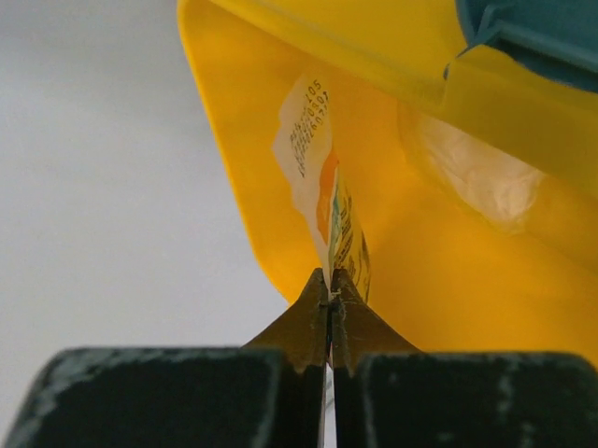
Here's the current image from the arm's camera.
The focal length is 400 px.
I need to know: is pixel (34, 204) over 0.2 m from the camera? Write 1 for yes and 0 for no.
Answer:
1
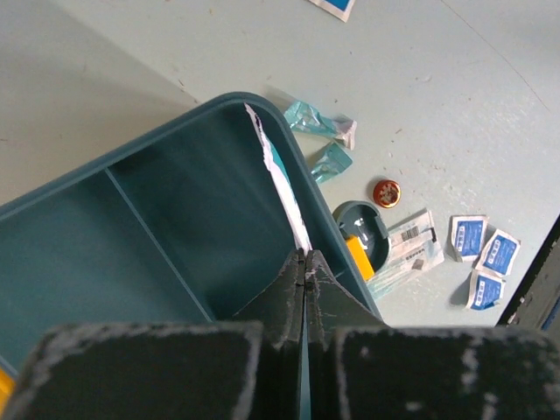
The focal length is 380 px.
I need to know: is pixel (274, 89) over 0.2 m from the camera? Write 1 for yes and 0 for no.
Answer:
1
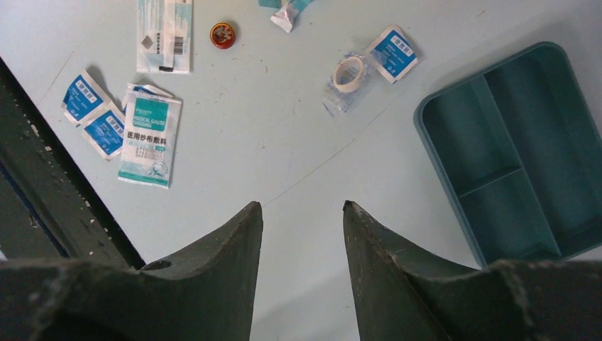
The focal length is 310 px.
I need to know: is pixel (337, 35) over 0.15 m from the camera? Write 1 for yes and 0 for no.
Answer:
1
